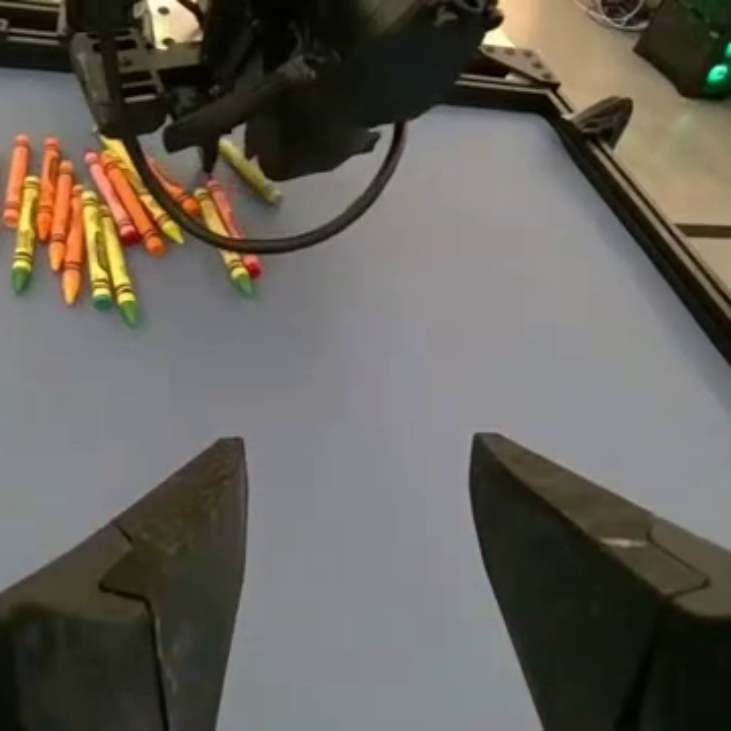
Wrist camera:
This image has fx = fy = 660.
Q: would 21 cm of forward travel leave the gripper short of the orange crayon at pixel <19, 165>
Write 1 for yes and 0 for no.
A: 1
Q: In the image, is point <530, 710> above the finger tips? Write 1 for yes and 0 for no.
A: 0
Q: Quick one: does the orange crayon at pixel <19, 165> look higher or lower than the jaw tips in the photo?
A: higher
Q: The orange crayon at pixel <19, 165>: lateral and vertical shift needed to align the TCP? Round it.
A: left by 17 cm, up by 3 cm
